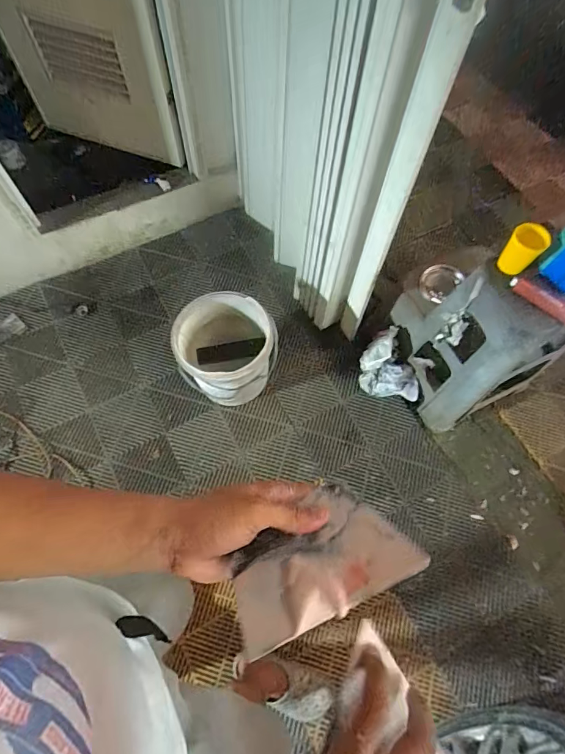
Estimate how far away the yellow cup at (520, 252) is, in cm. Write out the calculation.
Edge pixels: (498, 270), (545, 226)
Real size: about 15.0 cm
Size in pixels = sqrt((545 - 498)^2 + (270 - 226)^2) = 64 px
Focal length: about 420 px
Distance from the camera = focal length * real size / size in pixels = 420 * 15.0 / 64 = 98.4 cm
